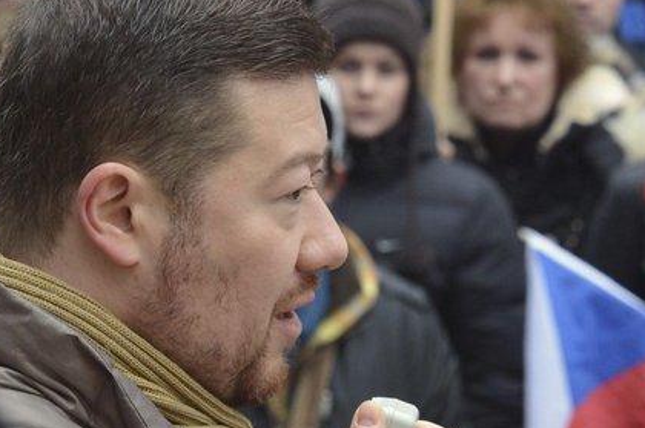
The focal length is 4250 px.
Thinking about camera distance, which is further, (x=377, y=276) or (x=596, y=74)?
(x=596, y=74)

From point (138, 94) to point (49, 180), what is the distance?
15cm

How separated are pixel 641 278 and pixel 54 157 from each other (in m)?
7.42

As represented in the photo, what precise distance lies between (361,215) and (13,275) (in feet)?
22.9

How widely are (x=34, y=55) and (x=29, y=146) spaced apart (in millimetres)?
91

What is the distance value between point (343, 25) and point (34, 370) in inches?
291

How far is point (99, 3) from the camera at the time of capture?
4233mm

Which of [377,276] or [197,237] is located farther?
[377,276]

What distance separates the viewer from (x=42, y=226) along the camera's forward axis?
14.1ft

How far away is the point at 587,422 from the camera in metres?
10.9

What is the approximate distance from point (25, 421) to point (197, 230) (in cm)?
35

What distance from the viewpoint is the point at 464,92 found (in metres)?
12.9

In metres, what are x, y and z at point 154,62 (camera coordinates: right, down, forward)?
(-0.17, -0.15, 4.22)

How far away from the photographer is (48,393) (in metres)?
4.08

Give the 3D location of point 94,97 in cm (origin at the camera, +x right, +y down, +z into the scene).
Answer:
(-23, -12, 422)

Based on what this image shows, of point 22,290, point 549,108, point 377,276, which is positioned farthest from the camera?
point 549,108

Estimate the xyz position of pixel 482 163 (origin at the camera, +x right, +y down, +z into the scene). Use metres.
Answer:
(0.48, -0.15, 12.79)

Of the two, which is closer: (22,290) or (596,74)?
(22,290)

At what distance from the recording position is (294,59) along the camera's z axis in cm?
439

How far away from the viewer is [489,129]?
1279 cm

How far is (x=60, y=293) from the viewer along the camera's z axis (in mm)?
4190

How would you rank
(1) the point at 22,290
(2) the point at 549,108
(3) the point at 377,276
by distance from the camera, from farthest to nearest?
(2) the point at 549,108, (3) the point at 377,276, (1) the point at 22,290

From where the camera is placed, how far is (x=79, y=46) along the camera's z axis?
4.22 metres
